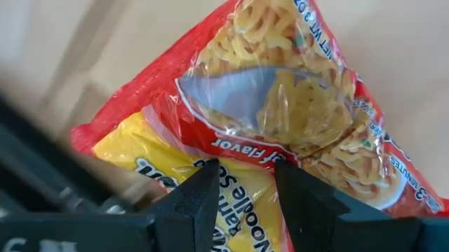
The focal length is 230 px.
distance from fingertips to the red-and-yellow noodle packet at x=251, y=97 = 4.0 centimetres
